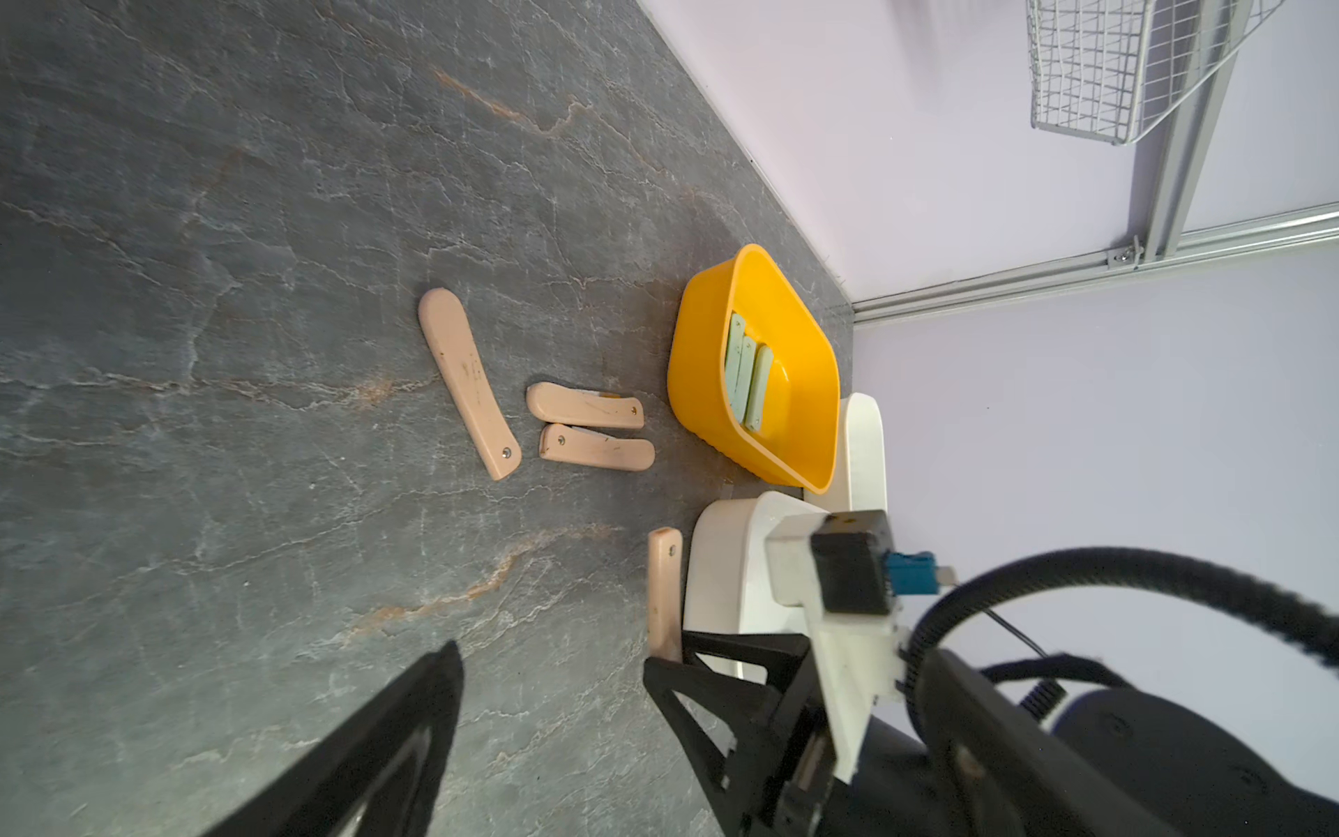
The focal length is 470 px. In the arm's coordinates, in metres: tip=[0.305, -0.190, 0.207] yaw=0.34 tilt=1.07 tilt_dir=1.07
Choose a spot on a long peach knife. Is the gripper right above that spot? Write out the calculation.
Long peach knife: at (443, 321)
Going straight down, the gripper lands at: (326, 580)
Gap right in the picture ≈ 0.035 m
Gap up in the picture ≈ 0.117 m
Picture right, in the arm's axes = (cos(yaw), sin(yaw)) = (cos(0.34), sin(0.34)) = (0.943, 0.333)
Picture up, in the arm's axes = (-sin(yaw), cos(yaw)) = (-0.333, 0.943)
Move = gap right × picture right + gap up × picture up = 0.035 × (0.943, 0.333) + 0.117 × (-0.333, 0.943) = (-0.006, 0.122) m
Target = tip + move = (0.305, -0.190) + (-0.006, 0.122) = (0.299, -0.068) m
Length of the move = √((-0.006)² + 0.122²) = 0.122 m
Lined up (within 0.02 m)? 0.122 ≥ 0.02, so no
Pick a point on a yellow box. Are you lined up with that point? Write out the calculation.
Yellow box: at (764, 303)
Going straight down, the gripper lands at: (326, 580)
Gap right in the picture ≈ 0.338 m
Gap up in the picture ≈ 0.211 m
Picture right, in the arm's axes = (cos(yaw), sin(yaw)) = (cos(0.34), sin(0.34)) = (0.943, 0.333)
Picture up, in the arm's axes = (-sin(yaw), cos(yaw)) = (-0.333, 0.943)
Move = gap right × picture right + gap up × picture up = 0.338 × (0.943, 0.333) + 0.211 × (-0.333, 0.943) = (0.248, 0.312) m
Target = tip + move = (0.305, -0.190) + (0.248, 0.312) = (0.553, 0.122) m
Length of the move = √(0.248² + 0.312²) = 0.399 m
Lined up (within 0.02 m)? 0.399 ≥ 0.02, so no
